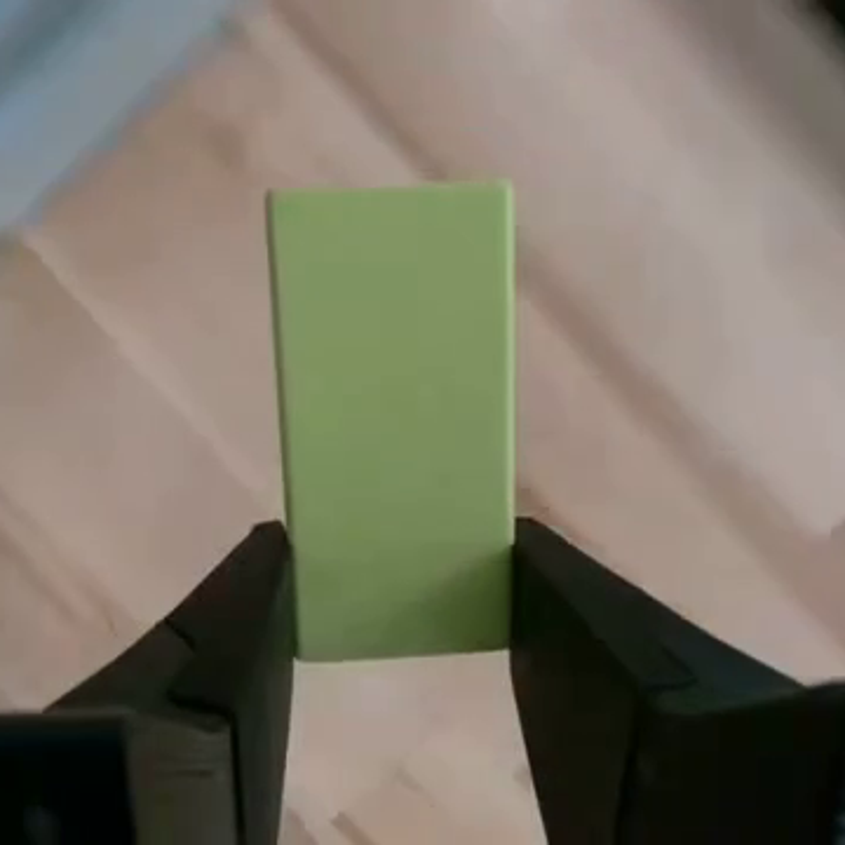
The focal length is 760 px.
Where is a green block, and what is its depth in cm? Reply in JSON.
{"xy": [395, 254], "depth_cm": 9.1}
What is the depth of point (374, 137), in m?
0.197
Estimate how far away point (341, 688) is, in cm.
20.8
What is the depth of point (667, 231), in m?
0.195
